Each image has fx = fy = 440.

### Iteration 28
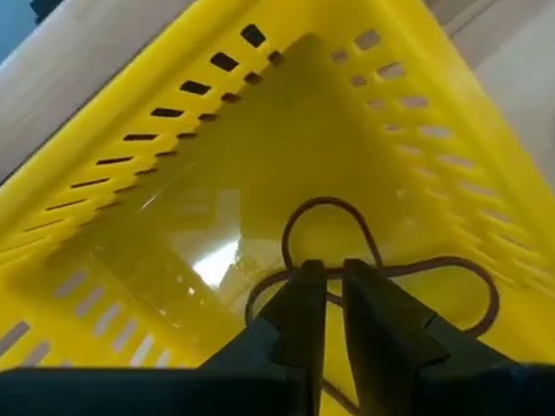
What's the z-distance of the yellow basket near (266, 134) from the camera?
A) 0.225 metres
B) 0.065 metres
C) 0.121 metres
C) 0.121 metres


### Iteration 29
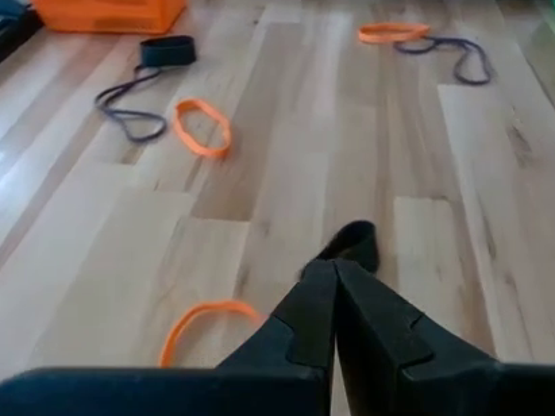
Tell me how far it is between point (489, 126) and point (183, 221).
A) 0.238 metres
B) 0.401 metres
A) 0.238 metres

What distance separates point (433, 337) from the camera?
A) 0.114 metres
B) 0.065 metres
B) 0.065 metres

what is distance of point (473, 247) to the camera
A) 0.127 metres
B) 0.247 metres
B) 0.247 metres


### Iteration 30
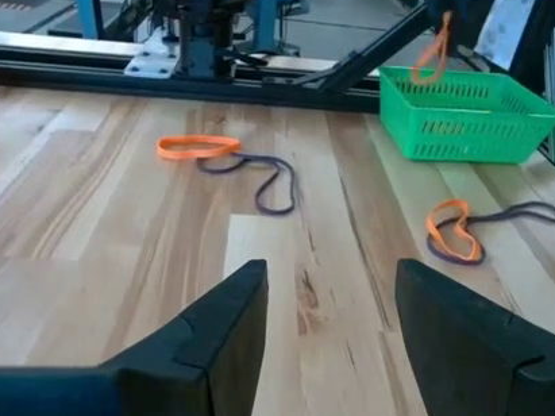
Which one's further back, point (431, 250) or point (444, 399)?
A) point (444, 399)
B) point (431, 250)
B) point (431, 250)

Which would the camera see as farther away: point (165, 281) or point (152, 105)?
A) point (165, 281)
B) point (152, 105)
B) point (152, 105)

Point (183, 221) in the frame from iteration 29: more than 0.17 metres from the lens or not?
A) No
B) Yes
B) Yes


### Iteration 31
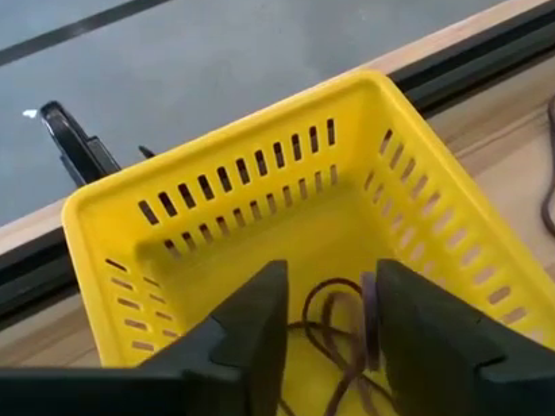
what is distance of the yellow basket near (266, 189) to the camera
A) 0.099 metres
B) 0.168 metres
B) 0.168 metres

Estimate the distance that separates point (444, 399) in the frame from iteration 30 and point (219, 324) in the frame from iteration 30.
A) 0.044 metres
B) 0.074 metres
A) 0.044 metres

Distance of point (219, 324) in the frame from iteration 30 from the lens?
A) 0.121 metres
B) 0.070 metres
B) 0.070 metres

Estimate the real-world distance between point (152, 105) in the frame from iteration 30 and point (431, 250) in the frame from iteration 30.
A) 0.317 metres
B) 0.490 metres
A) 0.317 metres

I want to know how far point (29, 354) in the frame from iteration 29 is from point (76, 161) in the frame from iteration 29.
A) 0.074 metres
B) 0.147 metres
B) 0.147 metres

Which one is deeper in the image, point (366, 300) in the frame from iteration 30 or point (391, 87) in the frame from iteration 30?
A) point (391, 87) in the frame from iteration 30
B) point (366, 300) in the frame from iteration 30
A) point (391, 87) in the frame from iteration 30

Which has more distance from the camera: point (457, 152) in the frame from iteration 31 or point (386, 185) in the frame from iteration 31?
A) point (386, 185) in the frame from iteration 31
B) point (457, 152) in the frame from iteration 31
B) point (457, 152) in the frame from iteration 31

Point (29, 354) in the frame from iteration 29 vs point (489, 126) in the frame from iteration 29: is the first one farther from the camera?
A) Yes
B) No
B) No

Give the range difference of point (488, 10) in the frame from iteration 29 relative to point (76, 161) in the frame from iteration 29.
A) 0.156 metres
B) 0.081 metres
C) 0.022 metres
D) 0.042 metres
A) 0.156 metres

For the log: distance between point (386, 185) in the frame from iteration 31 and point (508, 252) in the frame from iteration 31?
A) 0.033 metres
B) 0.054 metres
B) 0.054 metres

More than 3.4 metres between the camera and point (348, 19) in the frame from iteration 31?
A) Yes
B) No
B) No

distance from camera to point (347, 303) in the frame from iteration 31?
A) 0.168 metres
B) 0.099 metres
A) 0.168 metres

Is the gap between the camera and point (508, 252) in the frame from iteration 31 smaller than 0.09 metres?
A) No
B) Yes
A) No

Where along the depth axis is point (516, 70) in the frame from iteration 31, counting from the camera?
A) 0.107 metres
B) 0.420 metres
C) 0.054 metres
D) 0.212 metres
D) 0.212 metres

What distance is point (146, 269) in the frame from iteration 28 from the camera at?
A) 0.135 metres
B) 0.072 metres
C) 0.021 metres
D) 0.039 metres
A) 0.135 metres

